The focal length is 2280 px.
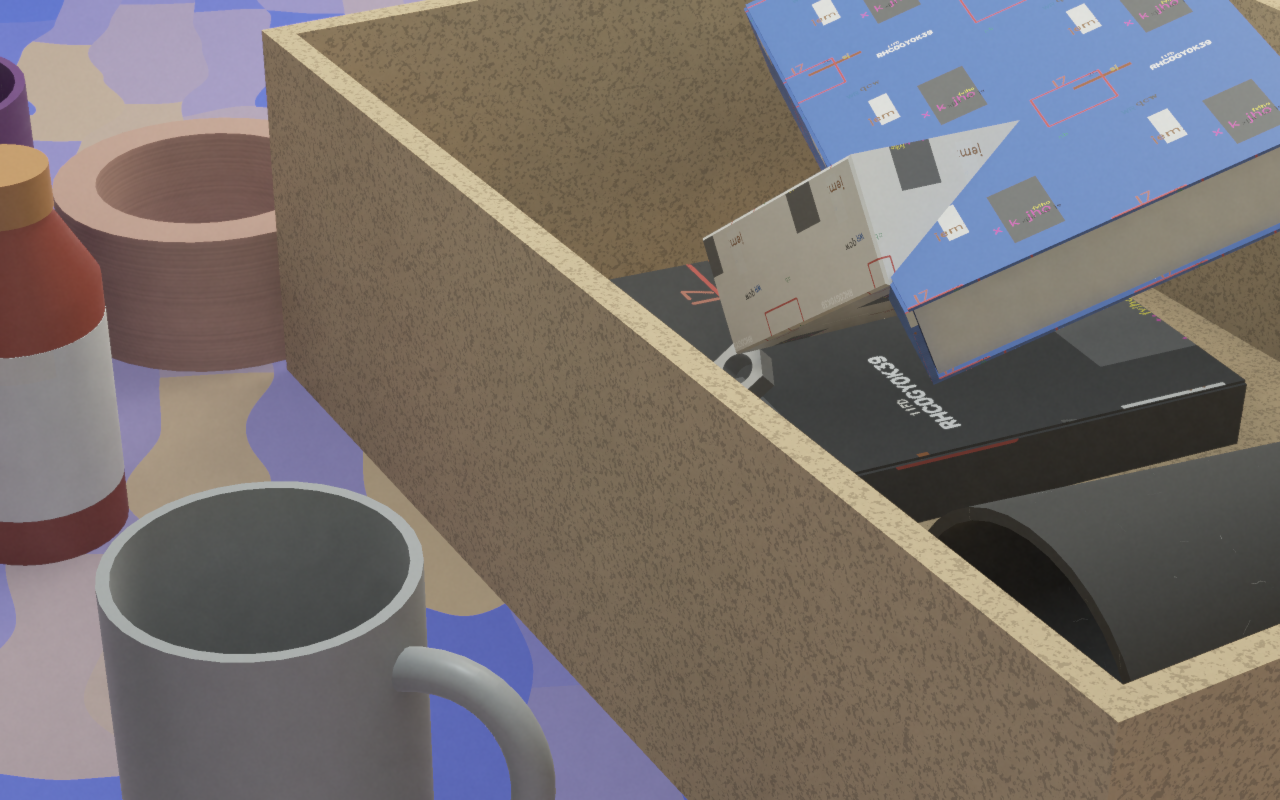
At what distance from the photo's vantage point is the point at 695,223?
2.686ft

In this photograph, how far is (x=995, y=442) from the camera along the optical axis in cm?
68.1

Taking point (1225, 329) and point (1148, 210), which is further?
point (1225, 329)

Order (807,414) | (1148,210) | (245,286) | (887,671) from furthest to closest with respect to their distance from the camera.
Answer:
1. (245,286)
2. (807,414)
3. (1148,210)
4. (887,671)

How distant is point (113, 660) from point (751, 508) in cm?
14.4

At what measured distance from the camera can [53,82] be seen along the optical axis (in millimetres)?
987

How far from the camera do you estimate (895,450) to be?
2.211 ft

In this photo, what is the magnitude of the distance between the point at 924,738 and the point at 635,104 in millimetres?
363

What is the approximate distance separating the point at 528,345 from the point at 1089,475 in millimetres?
205

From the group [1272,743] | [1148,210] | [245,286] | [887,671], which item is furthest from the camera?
[245,286]

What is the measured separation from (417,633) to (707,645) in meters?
0.075

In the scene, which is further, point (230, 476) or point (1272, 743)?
point (230, 476)

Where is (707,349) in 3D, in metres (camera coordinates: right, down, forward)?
(0.022, -0.016, 0.727)

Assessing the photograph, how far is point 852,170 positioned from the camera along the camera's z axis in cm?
61.2

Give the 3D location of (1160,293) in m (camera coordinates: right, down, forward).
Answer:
(0.186, -0.038, 0.816)

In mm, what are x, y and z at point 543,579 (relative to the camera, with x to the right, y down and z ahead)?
(-26, 49, 620)

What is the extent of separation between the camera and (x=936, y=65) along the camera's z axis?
0.672 meters

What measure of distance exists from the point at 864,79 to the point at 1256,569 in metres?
0.246

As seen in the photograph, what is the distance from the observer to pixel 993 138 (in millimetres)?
633

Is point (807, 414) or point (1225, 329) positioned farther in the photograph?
point (1225, 329)

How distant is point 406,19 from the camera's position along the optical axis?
2.369 ft

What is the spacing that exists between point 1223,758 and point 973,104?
0.881ft

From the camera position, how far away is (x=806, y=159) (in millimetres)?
832
